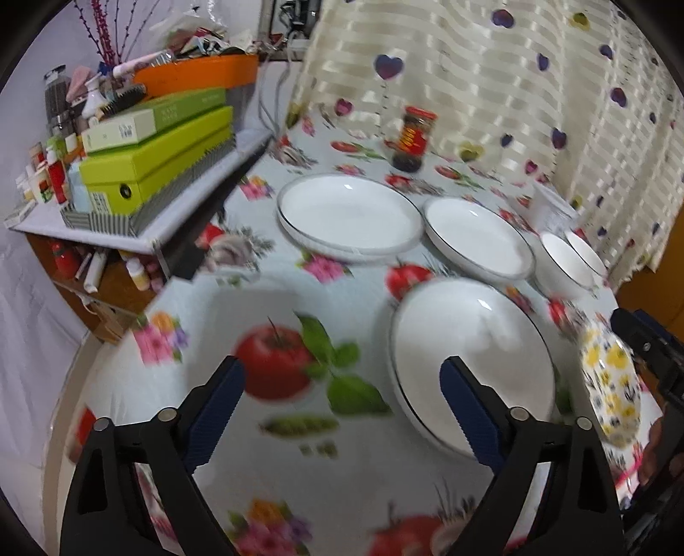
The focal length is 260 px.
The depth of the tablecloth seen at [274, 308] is 0.230 m.
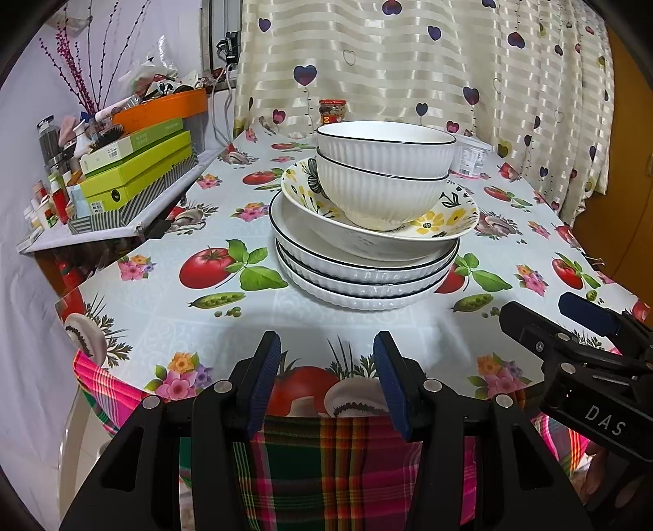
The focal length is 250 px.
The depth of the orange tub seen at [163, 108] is 0.439 m.
